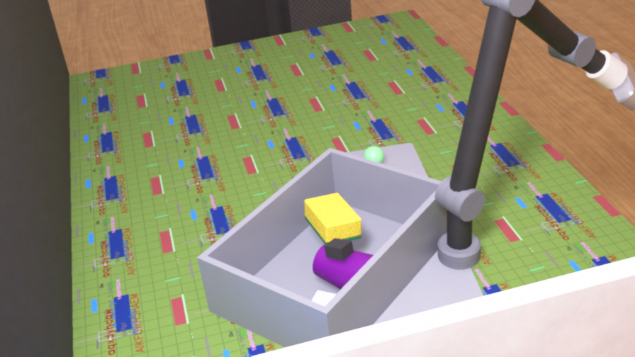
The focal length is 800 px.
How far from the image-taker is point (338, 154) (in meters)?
1.534

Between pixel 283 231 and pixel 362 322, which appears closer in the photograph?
pixel 362 322

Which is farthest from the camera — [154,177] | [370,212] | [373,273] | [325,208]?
[154,177]

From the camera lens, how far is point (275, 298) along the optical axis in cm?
123.5

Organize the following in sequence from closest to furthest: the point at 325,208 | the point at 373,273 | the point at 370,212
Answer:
the point at 373,273, the point at 325,208, the point at 370,212

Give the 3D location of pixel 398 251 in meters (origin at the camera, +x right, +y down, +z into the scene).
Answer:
(0.134, 0.121, 1.321)

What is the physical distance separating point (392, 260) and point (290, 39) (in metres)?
1.133

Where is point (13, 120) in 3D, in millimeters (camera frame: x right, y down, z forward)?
(-477, -91, 1257)

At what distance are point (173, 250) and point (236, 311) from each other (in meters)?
0.262

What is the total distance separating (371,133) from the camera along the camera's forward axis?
71.61 inches

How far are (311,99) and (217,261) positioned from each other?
0.770 m

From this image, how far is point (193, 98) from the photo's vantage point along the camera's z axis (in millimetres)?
2038

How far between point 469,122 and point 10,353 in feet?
2.488

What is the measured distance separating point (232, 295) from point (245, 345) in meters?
0.083

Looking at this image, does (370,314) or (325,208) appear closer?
(370,314)

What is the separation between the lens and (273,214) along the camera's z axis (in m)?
1.437

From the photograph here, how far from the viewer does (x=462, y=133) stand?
4.288ft

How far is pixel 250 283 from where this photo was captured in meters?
1.255

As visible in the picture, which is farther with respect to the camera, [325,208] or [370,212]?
[370,212]

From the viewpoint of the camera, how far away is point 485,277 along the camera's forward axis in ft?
4.549

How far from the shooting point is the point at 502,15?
1.207m

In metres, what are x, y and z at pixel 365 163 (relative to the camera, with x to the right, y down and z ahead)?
(0.090, -0.029, 1.502)

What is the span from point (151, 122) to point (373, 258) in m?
0.888
